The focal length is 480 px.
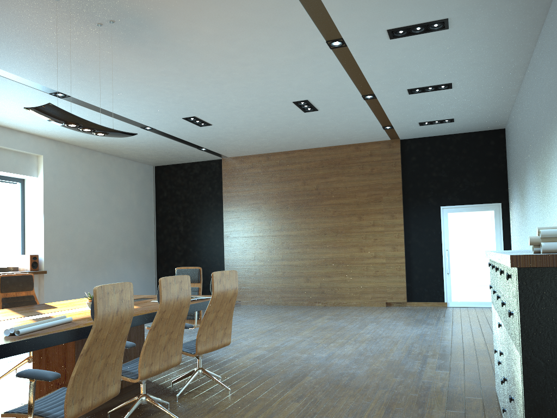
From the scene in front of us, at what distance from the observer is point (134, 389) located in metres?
4.62

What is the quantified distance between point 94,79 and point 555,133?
5729 millimetres

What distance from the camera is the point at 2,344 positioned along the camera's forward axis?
2765 millimetres

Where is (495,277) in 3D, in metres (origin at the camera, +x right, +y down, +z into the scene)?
(1.62, 0.34, 3.60)

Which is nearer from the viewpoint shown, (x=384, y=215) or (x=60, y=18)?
(x=60, y=18)

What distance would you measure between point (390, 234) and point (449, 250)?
4.20 ft

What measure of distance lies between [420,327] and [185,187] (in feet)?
24.3

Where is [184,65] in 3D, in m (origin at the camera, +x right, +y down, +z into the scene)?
(-1.22, -2.13, 6.20)

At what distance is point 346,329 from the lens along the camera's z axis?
7.84m

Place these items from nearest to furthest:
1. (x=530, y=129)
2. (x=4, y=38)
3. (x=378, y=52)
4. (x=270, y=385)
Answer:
(x=270, y=385)
(x=4, y=38)
(x=378, y=52)
(x=530, y=129)

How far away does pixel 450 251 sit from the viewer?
10366 mm

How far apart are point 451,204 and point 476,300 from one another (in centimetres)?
210

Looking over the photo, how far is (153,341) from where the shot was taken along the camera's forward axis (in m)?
3.52

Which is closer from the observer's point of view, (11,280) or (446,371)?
(446,371)

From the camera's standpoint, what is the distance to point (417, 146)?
10651 millimetres

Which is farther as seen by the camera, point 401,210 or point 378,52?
point 401,210

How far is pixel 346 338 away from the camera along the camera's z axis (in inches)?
276

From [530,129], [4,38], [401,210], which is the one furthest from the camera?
[401,210]

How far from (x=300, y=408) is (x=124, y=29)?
4.24 metres

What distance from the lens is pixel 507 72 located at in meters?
6.78

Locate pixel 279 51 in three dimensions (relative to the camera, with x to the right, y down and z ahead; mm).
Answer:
(17, -2184, 5873)

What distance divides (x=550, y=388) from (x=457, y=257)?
8.65 metres

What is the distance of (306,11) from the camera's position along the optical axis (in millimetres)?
4913
